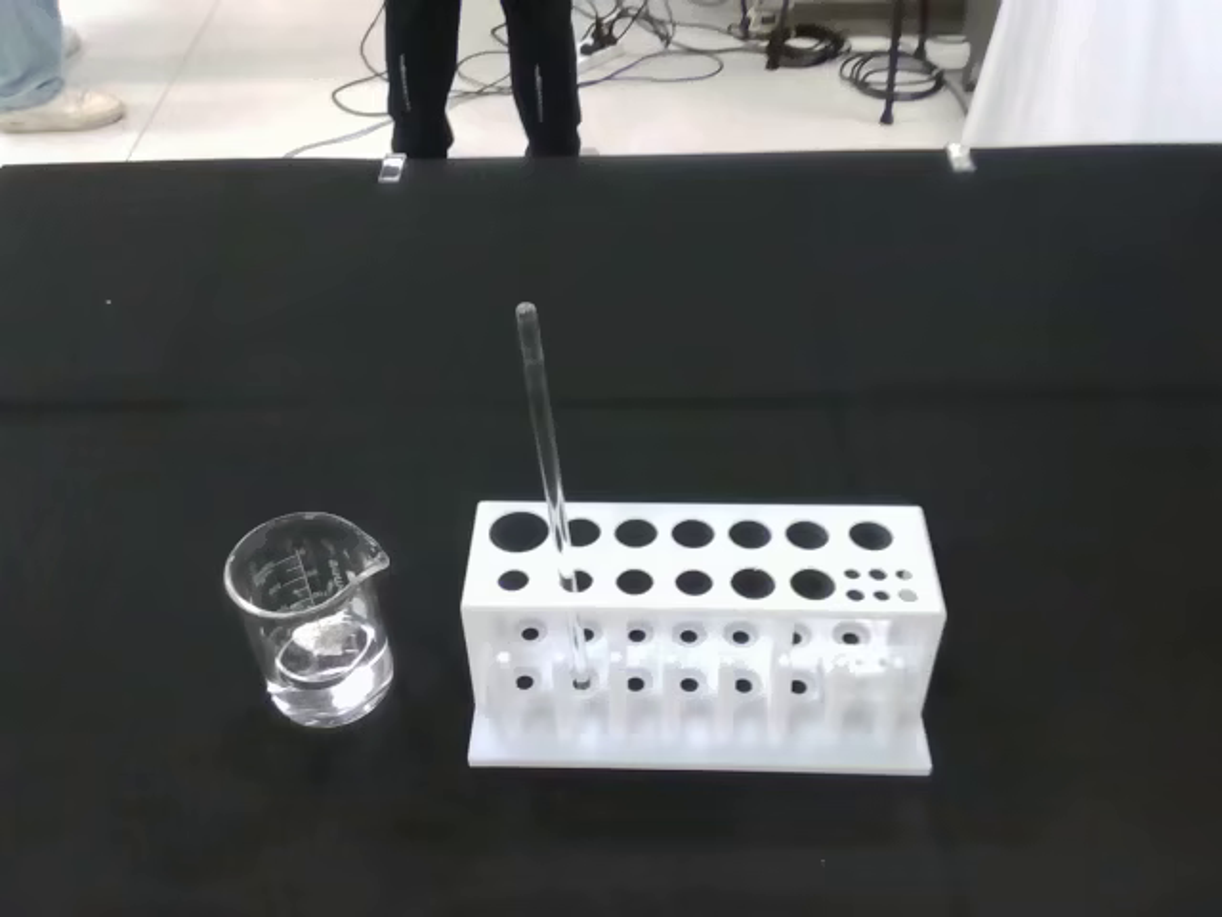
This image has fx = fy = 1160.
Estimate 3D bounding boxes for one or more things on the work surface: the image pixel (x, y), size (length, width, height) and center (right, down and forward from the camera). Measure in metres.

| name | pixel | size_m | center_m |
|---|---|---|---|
| white test tube rack | [695, 637] | [0.225, 0.094, 0.091] | [0.043, 0.091, 0.590] |
| glass beaker | [302, 587] | [0.071, 0.067, 0.100] | [-0.148, 0.086, 0.593] |

